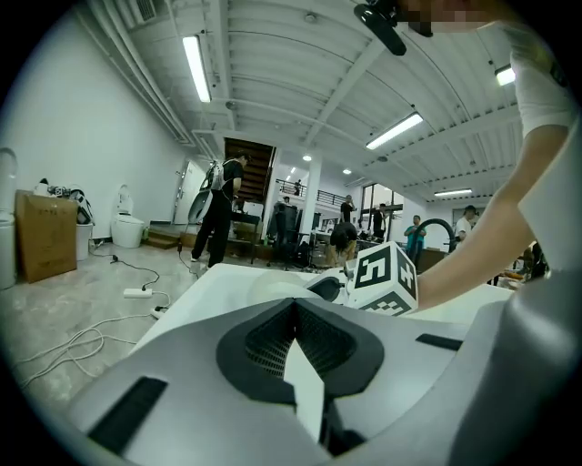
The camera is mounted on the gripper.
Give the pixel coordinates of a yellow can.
This image doesn't seem to have a yellow can in it.
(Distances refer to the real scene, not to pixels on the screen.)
I'd like to know the distance between pixel (245, 195) and pixel (237, 126).
2.13 m
Find out if the standing person at (219, 213) is farther than 0.6 m from the camera
Return a boolean.
true
need distance pixel (379, 137) to pixel (298, 108)
1.47 m
